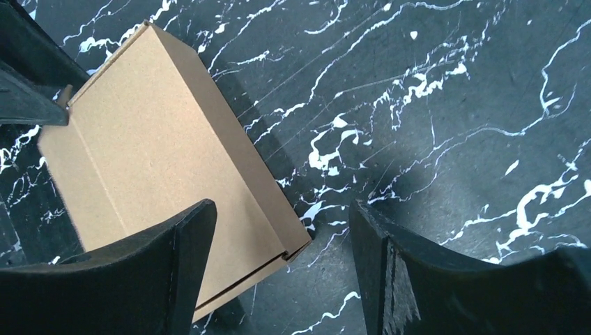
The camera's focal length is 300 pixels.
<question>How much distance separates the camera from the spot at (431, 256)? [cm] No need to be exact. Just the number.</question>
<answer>8</answer>
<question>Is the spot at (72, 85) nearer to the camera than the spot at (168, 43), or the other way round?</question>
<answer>spot at (168, 43)</answer>
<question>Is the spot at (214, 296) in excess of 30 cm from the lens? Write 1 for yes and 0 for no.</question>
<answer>0</answer>
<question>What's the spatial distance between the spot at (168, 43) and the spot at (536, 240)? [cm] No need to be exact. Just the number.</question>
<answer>26</answer>
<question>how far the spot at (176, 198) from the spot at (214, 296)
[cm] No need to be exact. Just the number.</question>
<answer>6</answer>
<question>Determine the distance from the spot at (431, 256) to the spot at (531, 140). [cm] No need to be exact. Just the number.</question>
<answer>15</answer>
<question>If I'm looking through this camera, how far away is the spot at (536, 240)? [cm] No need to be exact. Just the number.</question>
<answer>17</answer>
